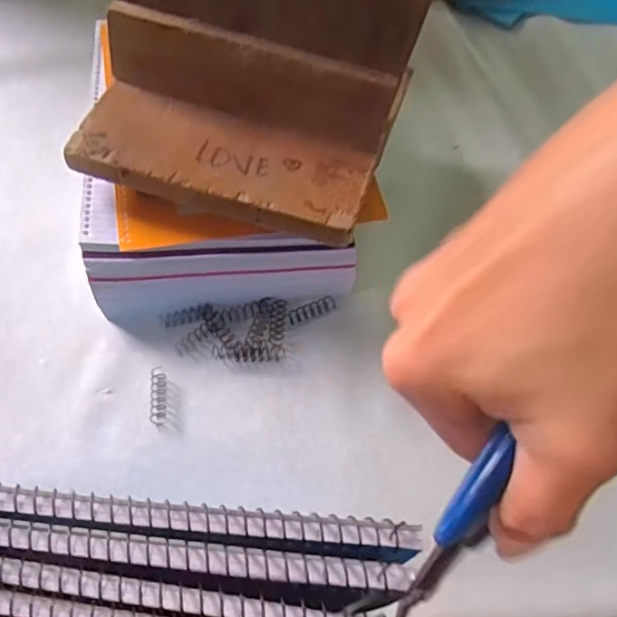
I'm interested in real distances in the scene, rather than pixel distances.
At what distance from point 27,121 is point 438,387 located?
0.528 metres

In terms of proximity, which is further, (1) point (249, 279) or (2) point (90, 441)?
(1) point (249, 279)

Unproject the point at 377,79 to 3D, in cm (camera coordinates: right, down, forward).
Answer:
(3.7, -13.9, 40.2)

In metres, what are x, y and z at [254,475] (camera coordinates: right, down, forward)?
(-0.040, 0.120, 0.382)

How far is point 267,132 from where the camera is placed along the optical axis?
0.428m

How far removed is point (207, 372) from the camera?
0.415m

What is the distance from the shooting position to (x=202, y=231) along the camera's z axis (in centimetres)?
40.2

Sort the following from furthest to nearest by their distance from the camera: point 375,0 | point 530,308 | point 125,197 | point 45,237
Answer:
point 45,237 > point 125,197 > point 375,0 > point 530,308

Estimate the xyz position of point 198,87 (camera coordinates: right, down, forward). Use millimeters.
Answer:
(-84, -153, 429)

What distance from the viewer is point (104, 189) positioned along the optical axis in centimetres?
41.7

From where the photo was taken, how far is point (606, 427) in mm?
127

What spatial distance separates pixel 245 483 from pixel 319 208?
0.193 meters

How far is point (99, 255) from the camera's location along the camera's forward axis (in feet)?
1.286

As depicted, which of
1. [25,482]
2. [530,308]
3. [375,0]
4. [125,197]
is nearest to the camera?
[530,308]

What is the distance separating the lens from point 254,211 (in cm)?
38.7

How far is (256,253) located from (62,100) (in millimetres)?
297

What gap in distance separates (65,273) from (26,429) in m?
0.142

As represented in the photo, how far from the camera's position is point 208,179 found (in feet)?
1.284

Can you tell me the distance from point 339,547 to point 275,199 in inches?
10.26

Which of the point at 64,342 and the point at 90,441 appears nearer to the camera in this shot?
the point at 90,441

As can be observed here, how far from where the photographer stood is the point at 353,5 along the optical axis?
0.386 metres

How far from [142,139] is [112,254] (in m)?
0.081

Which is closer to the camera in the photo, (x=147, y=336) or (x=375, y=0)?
(x=375, y=0)
